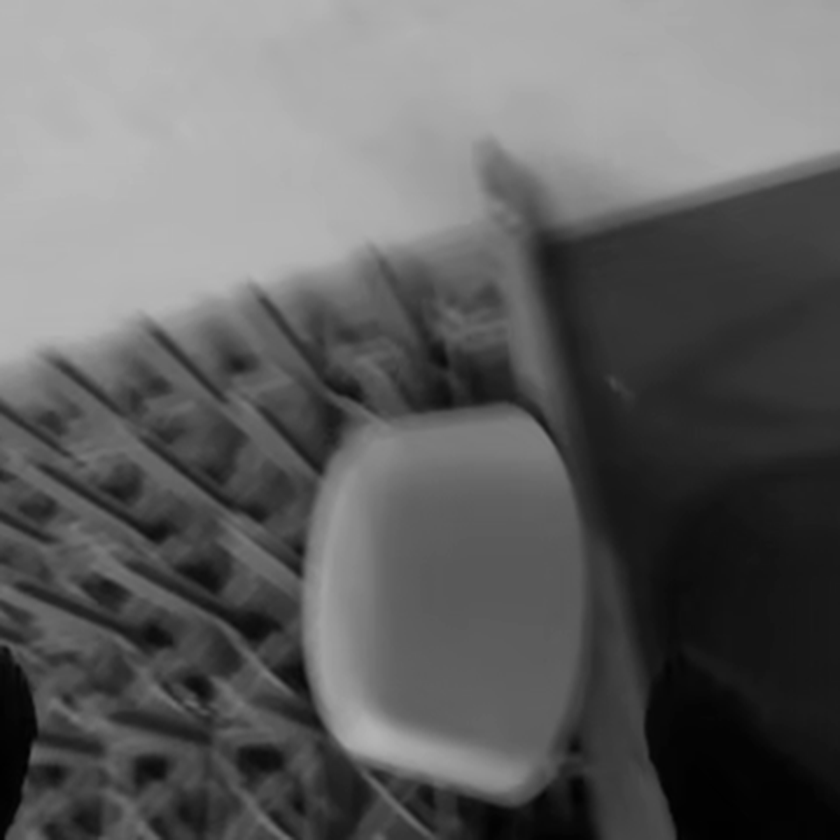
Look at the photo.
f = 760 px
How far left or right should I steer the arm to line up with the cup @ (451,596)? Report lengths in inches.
1.3 inches right.
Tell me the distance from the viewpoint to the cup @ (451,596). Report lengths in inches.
About 7.7 inches.
